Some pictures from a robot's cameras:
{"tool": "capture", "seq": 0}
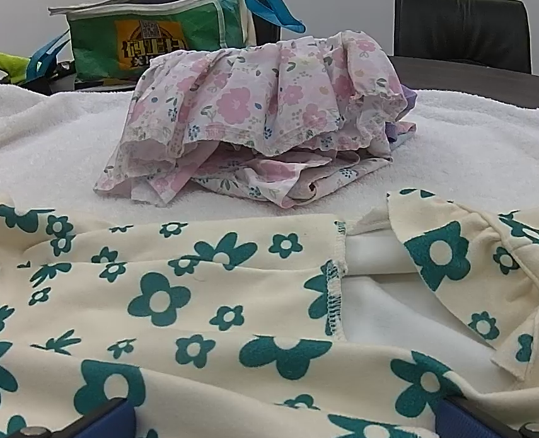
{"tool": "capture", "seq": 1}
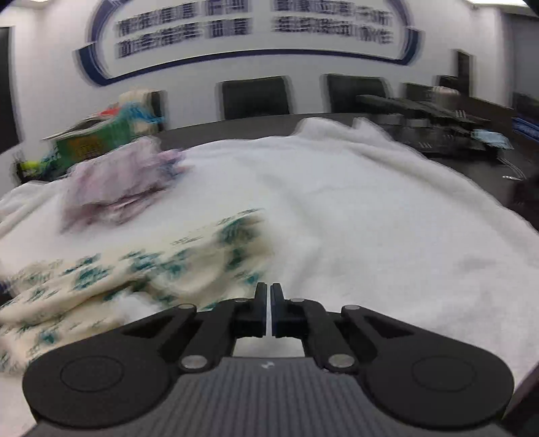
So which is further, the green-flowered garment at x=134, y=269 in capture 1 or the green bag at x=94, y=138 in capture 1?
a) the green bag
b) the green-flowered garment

a

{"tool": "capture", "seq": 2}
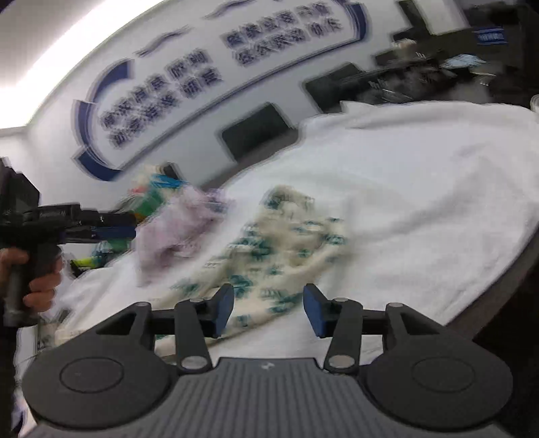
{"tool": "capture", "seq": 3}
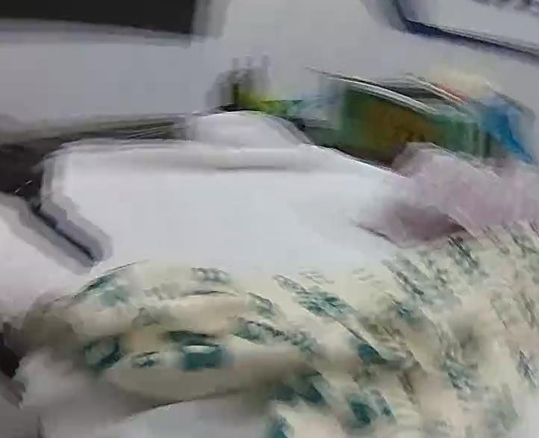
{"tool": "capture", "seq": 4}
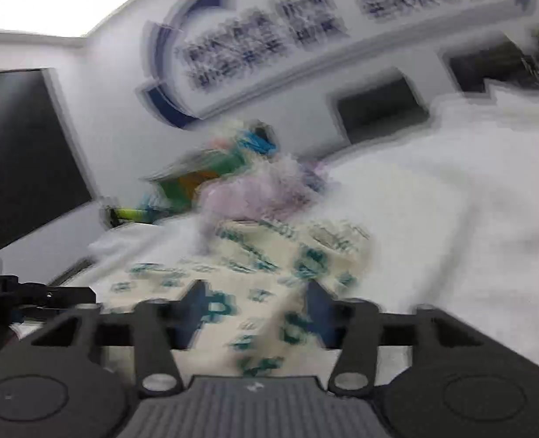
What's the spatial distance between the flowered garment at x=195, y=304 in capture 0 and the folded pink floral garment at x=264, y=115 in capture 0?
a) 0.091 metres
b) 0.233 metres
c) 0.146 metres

c

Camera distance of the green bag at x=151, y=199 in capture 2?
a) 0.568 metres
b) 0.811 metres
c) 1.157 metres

b

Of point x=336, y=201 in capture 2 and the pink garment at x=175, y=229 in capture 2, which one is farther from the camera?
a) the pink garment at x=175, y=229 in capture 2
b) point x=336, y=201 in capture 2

a

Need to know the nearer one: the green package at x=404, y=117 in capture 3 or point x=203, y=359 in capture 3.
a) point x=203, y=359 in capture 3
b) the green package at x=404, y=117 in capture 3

a

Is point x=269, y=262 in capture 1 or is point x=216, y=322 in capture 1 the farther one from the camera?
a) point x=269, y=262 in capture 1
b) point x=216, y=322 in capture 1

a

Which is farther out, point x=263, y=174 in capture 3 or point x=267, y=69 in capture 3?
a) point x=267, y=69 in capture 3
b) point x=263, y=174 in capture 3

a

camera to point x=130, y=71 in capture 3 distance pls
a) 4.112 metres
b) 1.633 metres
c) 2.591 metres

c

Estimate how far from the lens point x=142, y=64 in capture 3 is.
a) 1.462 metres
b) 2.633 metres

b

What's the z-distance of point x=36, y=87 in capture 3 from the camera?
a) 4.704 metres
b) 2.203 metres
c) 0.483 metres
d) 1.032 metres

b

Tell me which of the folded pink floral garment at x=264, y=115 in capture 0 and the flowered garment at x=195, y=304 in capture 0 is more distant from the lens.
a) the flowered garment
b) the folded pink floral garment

b

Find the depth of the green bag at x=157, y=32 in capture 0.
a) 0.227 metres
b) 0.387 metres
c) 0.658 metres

c

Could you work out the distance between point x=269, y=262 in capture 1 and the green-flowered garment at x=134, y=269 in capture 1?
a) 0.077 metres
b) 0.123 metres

b

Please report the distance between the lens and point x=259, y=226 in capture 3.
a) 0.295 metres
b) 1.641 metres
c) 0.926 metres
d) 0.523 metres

d

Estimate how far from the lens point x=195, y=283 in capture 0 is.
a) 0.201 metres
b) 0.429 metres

a

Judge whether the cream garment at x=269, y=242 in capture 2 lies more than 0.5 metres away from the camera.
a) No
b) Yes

a

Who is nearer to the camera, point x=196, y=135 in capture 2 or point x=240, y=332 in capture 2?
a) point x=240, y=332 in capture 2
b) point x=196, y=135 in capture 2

a

